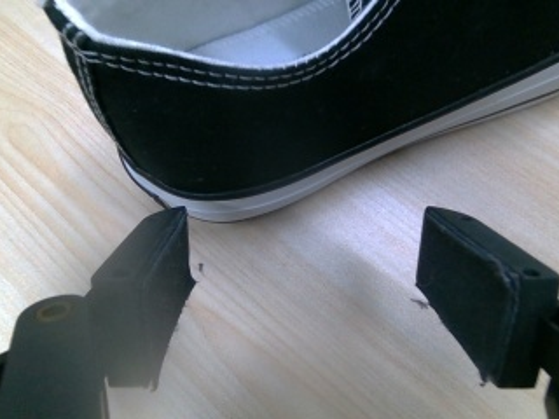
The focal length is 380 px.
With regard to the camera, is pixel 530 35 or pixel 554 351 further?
pixel 530 35

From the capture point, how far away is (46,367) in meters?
0.053

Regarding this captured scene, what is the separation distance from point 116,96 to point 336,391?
113mm

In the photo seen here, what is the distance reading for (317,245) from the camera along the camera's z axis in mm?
140

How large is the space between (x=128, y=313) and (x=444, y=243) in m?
0.070

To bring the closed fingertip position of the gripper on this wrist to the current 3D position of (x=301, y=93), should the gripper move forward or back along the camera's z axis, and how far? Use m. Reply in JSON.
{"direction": "back", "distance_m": 0.020}

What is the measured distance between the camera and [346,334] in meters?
0.133

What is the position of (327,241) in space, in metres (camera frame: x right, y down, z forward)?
(0.018, 0.012, 0.140)

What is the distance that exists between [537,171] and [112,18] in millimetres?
152

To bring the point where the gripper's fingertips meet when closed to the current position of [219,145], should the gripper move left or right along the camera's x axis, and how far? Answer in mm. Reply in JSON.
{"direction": "left", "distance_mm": 21}

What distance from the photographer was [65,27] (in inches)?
2.67

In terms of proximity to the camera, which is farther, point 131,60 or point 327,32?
point 327,32

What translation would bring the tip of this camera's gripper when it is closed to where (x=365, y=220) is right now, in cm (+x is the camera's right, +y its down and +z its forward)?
(2.6, -0.4, 3.0)

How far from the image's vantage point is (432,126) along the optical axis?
123 mm

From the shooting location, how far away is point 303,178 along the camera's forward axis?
0.116 m

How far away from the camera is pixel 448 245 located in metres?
0.088

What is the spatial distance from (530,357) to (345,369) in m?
0.069

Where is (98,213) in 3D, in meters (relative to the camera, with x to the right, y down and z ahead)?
(-0.070, 0.002, 0.144)

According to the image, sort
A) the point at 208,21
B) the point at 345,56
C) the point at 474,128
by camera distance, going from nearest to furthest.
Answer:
the point at 345,56 < the point at 208,21 < the point at 474,128

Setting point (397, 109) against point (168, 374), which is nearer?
point (397, 109)

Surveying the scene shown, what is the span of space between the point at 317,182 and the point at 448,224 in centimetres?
4.4

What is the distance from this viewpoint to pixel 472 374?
129 mm

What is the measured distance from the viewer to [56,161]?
149 mm

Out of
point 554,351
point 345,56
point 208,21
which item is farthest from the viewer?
point 208,21

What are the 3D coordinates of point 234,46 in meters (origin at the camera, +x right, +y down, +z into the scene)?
(-0.017, -0.061, 0.141)

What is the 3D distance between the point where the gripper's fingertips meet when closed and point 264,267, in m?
0.031
